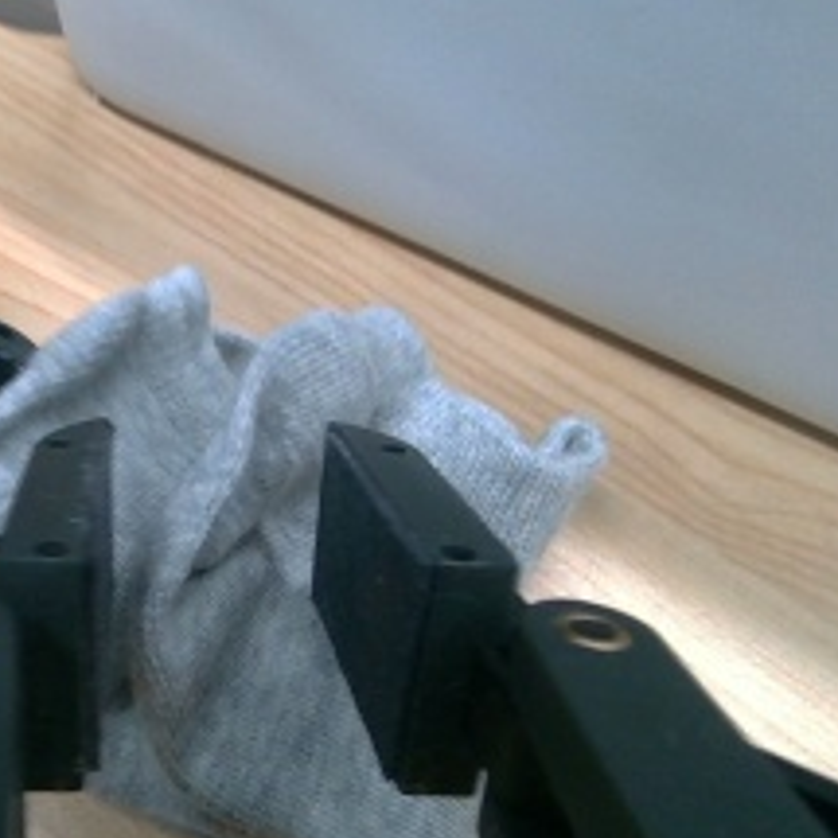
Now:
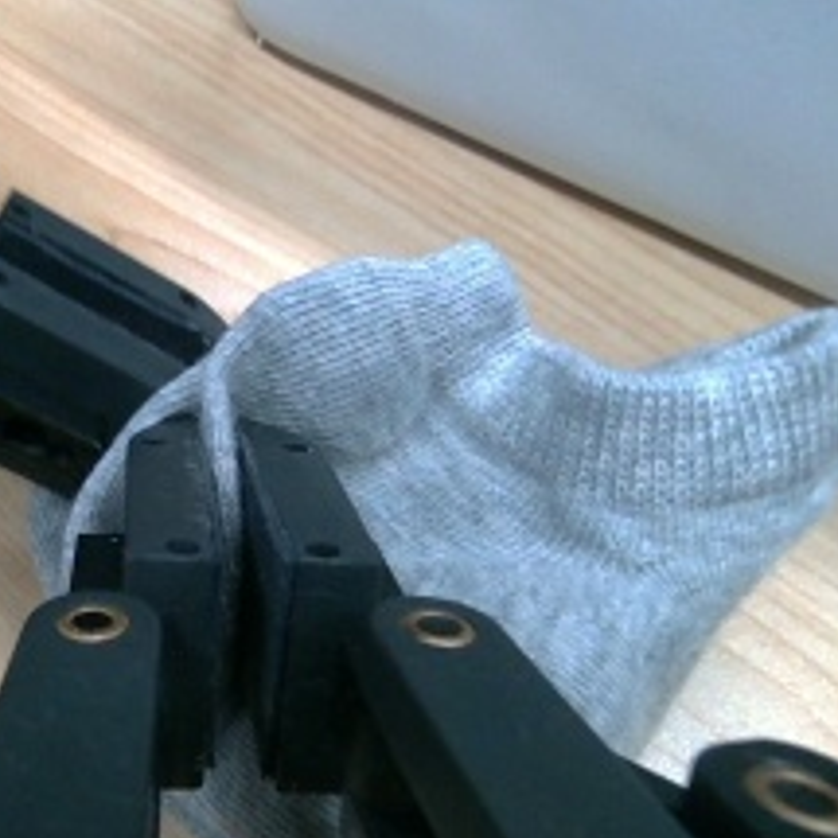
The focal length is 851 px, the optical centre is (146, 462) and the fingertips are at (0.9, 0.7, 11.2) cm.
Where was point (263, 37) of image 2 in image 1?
[99, 93]
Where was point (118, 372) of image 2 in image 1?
out of view
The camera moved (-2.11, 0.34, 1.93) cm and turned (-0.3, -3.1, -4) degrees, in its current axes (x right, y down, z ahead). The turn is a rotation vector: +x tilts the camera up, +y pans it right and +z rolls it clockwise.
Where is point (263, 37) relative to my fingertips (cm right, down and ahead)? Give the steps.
Match in image 1: (99, 93)
Lens distortion: small
With the camera's turn undone = (99, 93) rotated by (0.3, 3.1, 4) degrees = (171, 87)
Parallax in x = 171 - 263 = -92 px
Pixels from centre = 171 - 146 = 25 px
Depth = (focal length · move right - pixels from centre · move ahead) / parallax = (851 · (-2.11) - 25 · 1.93) / (-92) = (-1795.61 - 48.25) / (-92) = -1843.86 / (-92) = 20.0 cm
Right of the camera = (x - centre x) · depth / focal length = (263 - 146) · 20.0 / 851 = 2.7 cm
Down from the camera = (y - centre y) · depth / focal length = (37 - 462) · 20.0 / 851 = -10.0 cm
From the fingertips = (right, down, depth) - fingertips = (2.7, -10.0, 20.0) - (0.9, 0.7, 11.2) = (1.8, -10.7, 8.8) cm
Between the fingers? no
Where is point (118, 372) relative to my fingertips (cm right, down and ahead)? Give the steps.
Match in image 1: out of view, so can't triangulate
Depth by eye ≈ 9.4 cm
Right of the camera = (x - centre x) · depth / focal length = (118 - 146) · 9.4 / 851 = -0.3 cm
Down from the camera = (y - centre y) · depth / focal length = (372 - 462) · 9.4 / 851 = -1.0 cm
From the fingertips = (right, down, depth) - fingertips = (-0.3, -1.0, 9.4) - (0.9, 0.7, 11.2) = (-1.2, -1.7, -1.8) cm
Between the fingers? no
